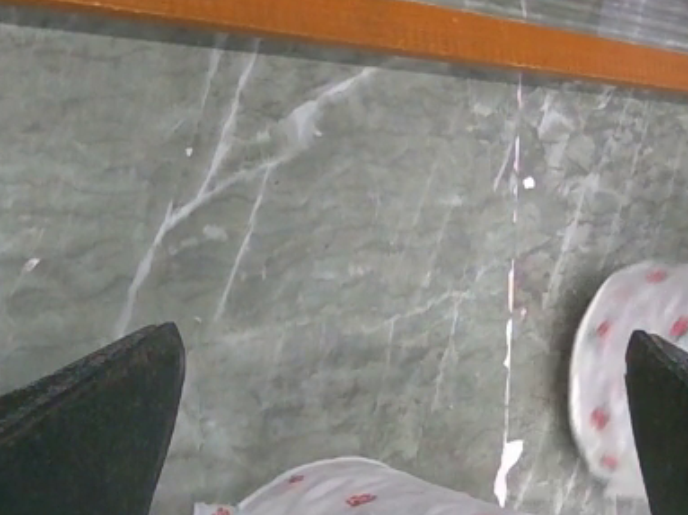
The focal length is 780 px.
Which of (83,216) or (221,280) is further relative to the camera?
(221,280)

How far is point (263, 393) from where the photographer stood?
0.945 feet

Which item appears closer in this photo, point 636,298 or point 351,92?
point 351,92

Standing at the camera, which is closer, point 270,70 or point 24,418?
point 24,418

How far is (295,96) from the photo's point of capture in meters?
0.297

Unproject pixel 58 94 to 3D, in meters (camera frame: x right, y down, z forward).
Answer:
(-0.088, -0.051, 0.253)

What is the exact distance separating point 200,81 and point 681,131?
11.27 inches

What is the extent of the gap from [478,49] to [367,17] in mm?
55

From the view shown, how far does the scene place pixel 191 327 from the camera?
27.4 cm

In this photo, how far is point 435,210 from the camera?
0.331m

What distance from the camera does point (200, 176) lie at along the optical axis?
10.89 inches

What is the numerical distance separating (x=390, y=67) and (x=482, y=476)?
0.600ft

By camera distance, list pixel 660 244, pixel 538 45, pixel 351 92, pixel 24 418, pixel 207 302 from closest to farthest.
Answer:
pixel 24 418 → pixel 207 302 → pixel 351 92 → pixel 538 45 → pixel 660 244

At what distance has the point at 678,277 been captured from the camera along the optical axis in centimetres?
33.7

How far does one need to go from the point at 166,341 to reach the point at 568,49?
0.263m

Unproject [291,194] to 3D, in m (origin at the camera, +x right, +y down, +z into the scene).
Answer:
(-0.018, -0.024, 0.295)

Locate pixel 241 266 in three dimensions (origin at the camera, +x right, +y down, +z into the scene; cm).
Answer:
(-3.5, 0.3, 28.4)

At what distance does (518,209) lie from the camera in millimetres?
356

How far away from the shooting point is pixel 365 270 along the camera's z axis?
31.2cm

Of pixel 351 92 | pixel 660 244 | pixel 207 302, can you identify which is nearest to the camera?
pixel 207 302

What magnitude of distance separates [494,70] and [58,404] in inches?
11.28

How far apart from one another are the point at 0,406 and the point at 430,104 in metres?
0.254

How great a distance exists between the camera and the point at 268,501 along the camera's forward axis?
10.83 inches
